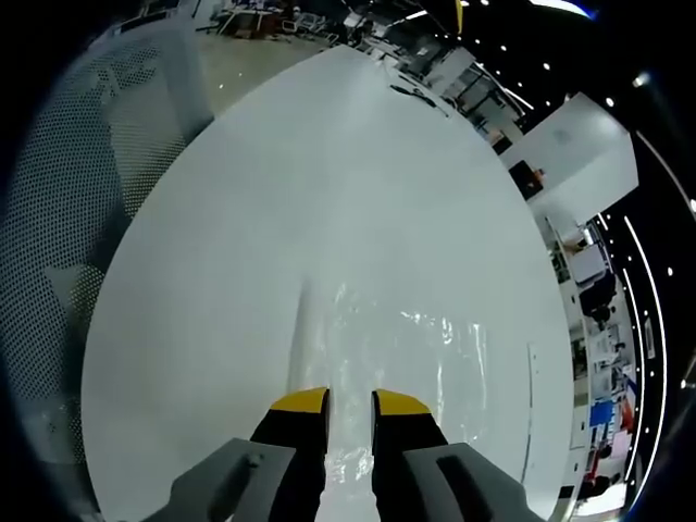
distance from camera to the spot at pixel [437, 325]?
Roughly 21.7 cm.
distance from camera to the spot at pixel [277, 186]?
Roughly 19.1 cm.
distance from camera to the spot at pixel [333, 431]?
Roughly 13.4 cm.
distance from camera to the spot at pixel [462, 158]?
Roughly 52.2 cm.
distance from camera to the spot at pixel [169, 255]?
Roughly 12.5 cm.
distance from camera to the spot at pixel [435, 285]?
Roughly 23.8 cm.
